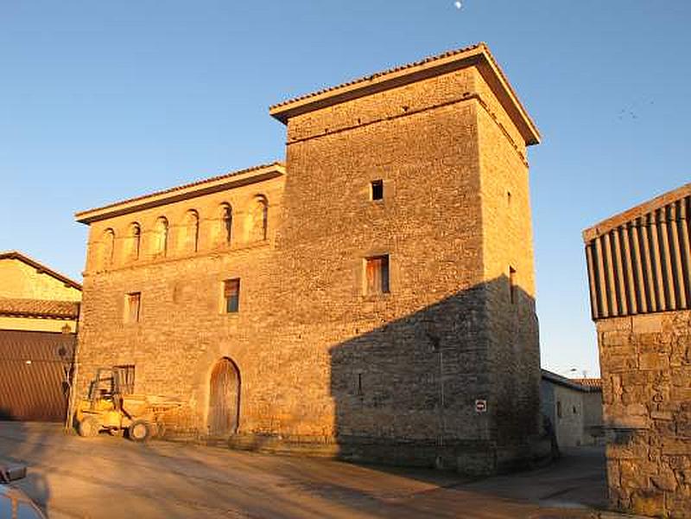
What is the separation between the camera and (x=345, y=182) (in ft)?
60.0

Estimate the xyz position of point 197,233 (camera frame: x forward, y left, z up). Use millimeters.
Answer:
(21656, 5069, 872)

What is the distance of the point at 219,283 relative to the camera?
800 inches

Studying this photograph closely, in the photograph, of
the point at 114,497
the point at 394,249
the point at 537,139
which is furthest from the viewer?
the point at 537,139

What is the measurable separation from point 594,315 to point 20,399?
23319 mm

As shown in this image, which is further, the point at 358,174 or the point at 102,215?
the point at 102,215

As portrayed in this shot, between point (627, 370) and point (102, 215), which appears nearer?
point (627, 370)

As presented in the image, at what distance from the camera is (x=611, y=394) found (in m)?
9.99

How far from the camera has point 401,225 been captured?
55.7 ft

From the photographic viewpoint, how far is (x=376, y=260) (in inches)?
683

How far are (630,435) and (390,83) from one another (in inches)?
456

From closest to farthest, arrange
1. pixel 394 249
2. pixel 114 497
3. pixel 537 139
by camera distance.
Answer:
pixel 114 497 → pixel 394 249 → pixel 537 139

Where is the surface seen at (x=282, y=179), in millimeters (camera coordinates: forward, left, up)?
(19719, 1978, 2489)

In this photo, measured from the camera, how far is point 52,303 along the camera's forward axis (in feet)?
89.2

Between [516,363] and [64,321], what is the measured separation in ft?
62.8

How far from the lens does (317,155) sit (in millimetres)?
19094

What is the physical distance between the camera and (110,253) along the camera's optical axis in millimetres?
24094

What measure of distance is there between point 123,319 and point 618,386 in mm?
17603

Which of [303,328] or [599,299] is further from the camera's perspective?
[303,328]

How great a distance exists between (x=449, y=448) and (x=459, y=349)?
7.60 ft

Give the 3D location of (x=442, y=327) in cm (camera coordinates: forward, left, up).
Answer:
(1569, -241, -168)

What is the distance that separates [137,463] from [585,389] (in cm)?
2122

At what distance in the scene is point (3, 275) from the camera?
29.3m
